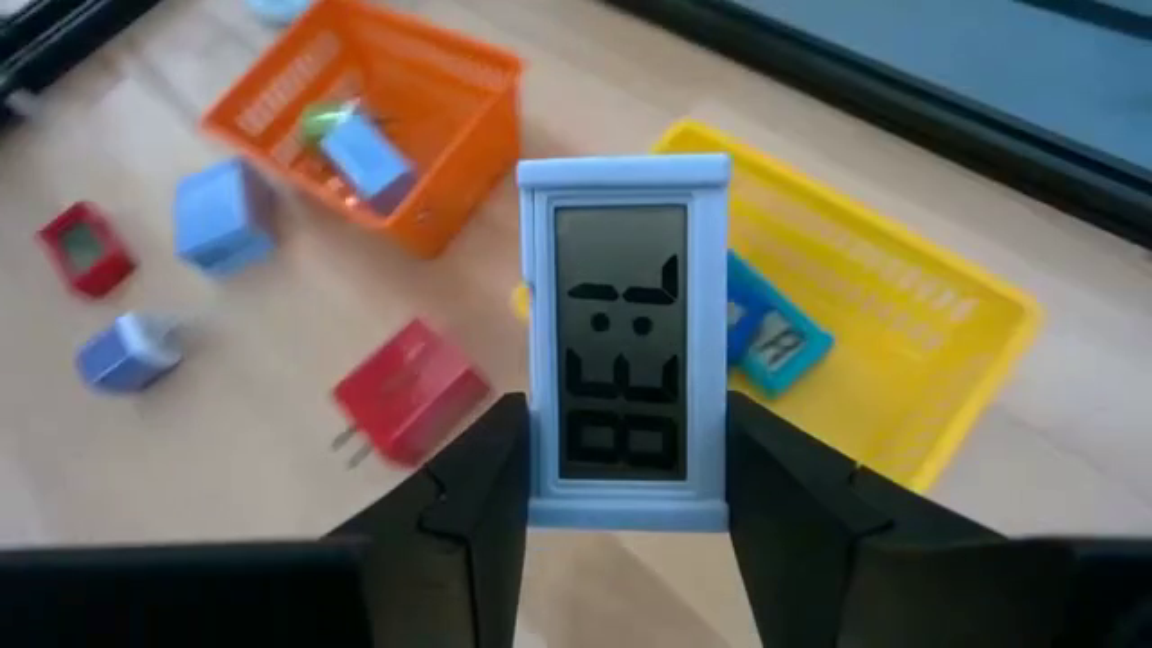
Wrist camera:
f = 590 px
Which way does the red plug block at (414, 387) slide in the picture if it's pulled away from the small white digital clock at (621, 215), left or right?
left

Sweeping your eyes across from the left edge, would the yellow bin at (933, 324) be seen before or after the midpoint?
after

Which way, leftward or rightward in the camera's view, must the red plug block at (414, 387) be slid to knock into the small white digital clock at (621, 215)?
rightward

